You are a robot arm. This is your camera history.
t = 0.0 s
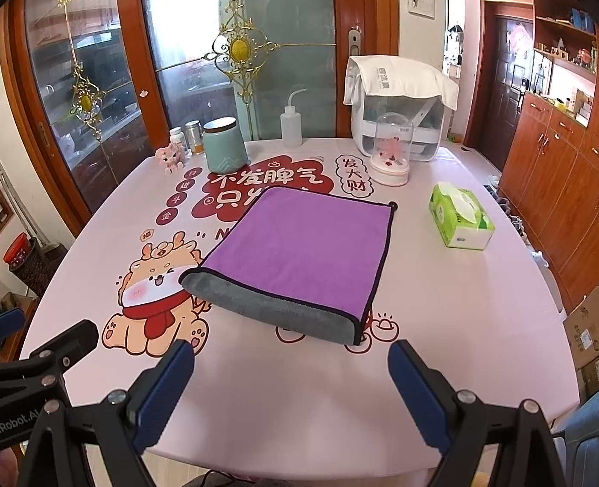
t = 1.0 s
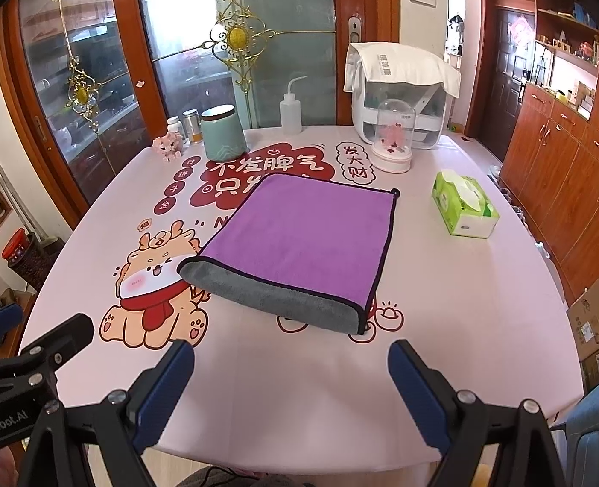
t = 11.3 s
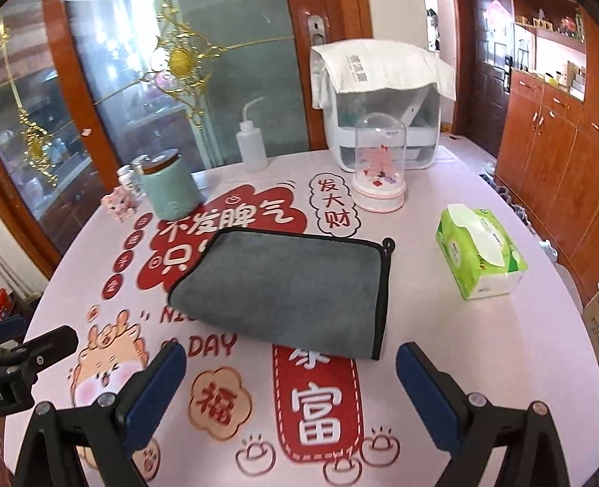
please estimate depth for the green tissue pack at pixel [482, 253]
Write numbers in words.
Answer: twenty-eight centimetres
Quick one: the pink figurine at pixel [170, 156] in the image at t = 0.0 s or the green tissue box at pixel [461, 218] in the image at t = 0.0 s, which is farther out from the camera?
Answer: the pink figurine
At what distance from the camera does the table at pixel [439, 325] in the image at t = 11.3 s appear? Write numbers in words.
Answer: twenty-nine centimetres
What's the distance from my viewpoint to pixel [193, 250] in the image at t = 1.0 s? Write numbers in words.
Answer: forty-four centimetres
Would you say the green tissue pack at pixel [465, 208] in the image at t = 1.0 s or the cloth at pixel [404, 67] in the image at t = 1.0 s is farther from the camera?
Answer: the cloth
